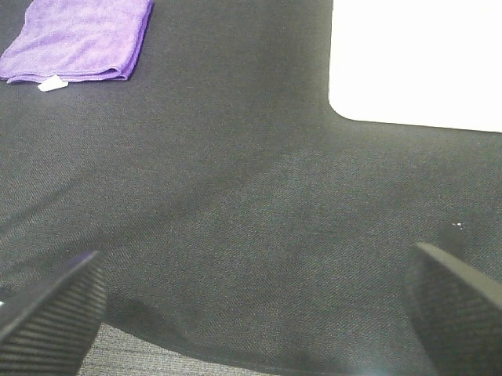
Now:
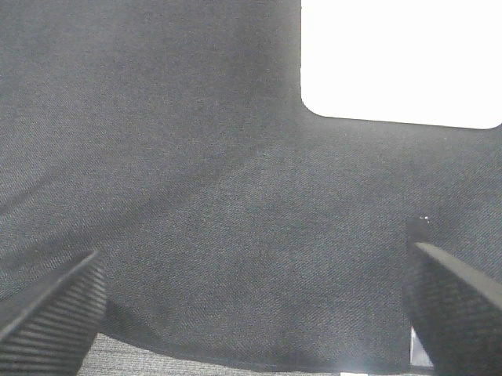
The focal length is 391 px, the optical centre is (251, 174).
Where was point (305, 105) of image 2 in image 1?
[333, 108]
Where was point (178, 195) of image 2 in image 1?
[205, 197]
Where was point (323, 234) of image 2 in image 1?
[352, 239]
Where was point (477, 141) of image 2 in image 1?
out of view
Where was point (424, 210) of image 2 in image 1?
[457, 216]
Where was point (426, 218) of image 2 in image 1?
[459, 225]
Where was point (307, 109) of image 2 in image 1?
[335, 112]
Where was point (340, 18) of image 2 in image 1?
[367, 20]
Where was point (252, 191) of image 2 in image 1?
[279, 194]
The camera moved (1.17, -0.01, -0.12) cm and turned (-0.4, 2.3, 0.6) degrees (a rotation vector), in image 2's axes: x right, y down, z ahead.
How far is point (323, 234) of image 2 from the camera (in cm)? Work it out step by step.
Same point in image 1: (352, 239)
Lens distortion: small
Corrected for the turn = (352, 239) rotated by (0.4, -2.3, -0.6) degrees = (336, 235)
Parallax in x = 336 - 323 = 13 px
Pixels from centre = 336 - 251 = 85 px
Depth = (focal length * move right - pixels from centre * move ahead) / parallax = (391 * 1.17 - 85 * (-0.12)) / 13 = (457.47 - (-10.2)) / 13 = 467.67 / 13 = 36.0 cm
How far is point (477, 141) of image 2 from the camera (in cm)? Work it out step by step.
Same point in image 1: out of view, so can't triangulate
Depth by eye: about 42.6 cm
